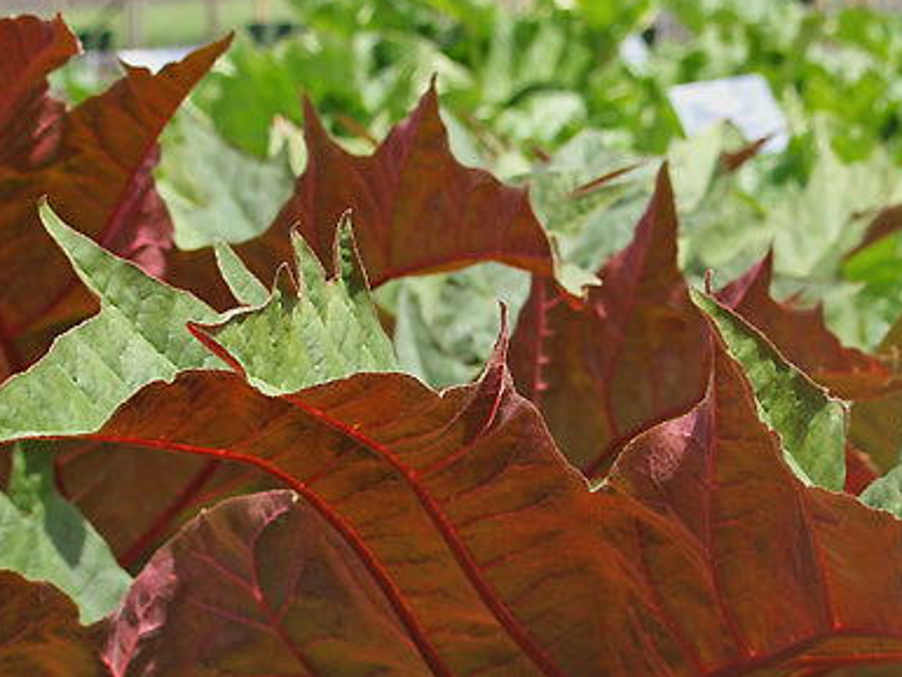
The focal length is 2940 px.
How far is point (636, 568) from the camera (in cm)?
162.7
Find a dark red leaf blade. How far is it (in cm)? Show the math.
Pixel: (387, 212)
Opposite edges: (172, 258), (528, 197)
Size in the image = √((528 − 172)² + (258 − 197)²) = 361 px
Actual size ≈ 24.3 cm
Depth = focal length × actual size / size in the image = 2940 × 24.3 / 361 = 197.9 cm
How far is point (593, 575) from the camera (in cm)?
165.0
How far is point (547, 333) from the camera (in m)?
2.027
